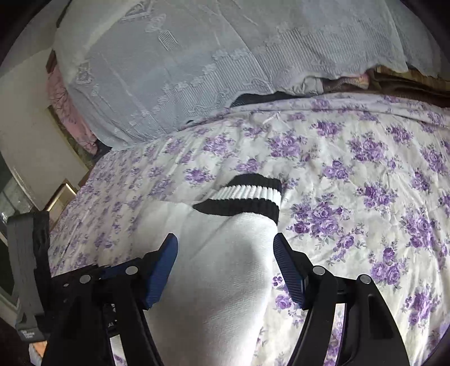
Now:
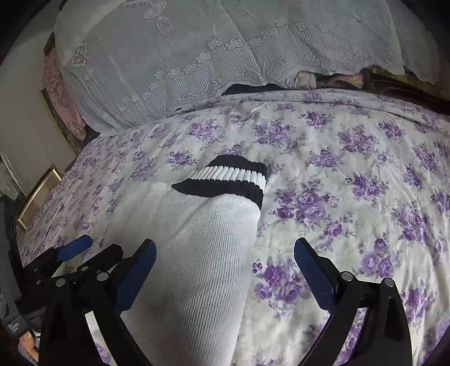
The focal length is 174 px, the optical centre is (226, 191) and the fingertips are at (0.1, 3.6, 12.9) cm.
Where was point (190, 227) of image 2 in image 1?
[213, 246]
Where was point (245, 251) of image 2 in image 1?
[265, 266]
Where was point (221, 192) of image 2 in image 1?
[240, 211]
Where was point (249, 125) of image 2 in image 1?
[262, 138]
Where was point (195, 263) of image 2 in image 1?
[218, 279]
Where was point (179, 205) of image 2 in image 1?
[200, 225]
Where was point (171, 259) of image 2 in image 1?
[197, 276]
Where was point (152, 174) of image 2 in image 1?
[171, 192]
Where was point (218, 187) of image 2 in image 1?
[237, 206]
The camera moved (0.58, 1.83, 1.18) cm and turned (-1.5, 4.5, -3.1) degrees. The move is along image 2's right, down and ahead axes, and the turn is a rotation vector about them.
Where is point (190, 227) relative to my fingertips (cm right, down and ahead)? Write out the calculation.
Match in image 1: (213, 246)
Lens distortion: too large to triangulate
Depth ≈ 14.9 cm
Right of the camera = (x − centre x) × depth / focal length = (190 − 226) × 14.9 / 174 = -3.1 cm
Down from the camera = (y − centre y) × depth / focal length = (227 − 191) × 14.9 / 174 = 3.1 cm
From the fingertips = (right, down, depth) − fingertips = (-3.1, 3.1, 14.9) − (0.1, 3.6, 12.9) = (-3.2, -0.5, 2.0) cm
Would the fingertips close on that exact spot? no
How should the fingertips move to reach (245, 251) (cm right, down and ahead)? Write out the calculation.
Match in image 1: (265, 266)
Lens distortion: too large to triangulate
Depth ≈ 13.4 cm
Right of the camera ≈ 1.5 cm
Down from the camera ≈ 4.8 cm
From the fingertips = (right, down, depth) − fingertips = (1.5, 4.8, 13.4) − (0.1, 3.6, 12.9) = (1.4, 1.2, 0.5) cm
Would the fingertips close on that exact spot? maybe
